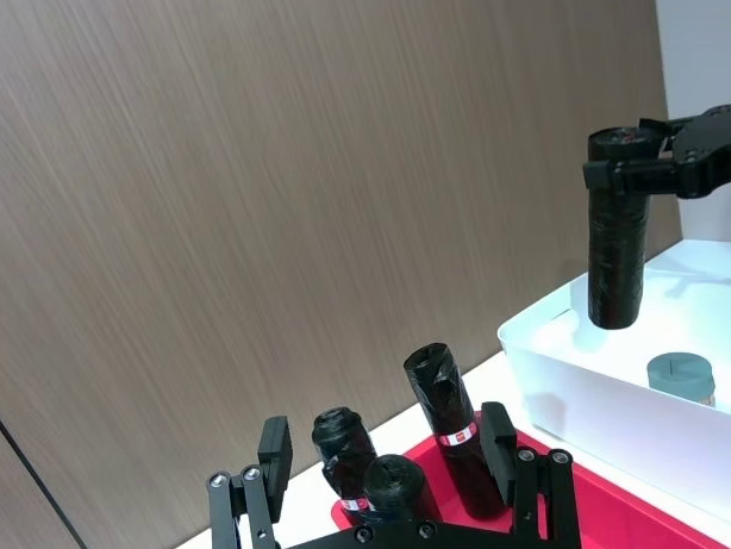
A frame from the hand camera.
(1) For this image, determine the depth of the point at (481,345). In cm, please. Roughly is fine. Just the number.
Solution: 68
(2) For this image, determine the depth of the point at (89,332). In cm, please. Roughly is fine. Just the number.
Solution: 46
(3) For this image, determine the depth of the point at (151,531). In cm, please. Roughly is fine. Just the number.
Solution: 51
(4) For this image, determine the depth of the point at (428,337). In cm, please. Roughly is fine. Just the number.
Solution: 64
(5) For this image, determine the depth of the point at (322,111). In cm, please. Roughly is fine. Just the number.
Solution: 53
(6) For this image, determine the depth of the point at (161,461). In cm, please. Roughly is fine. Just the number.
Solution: 51
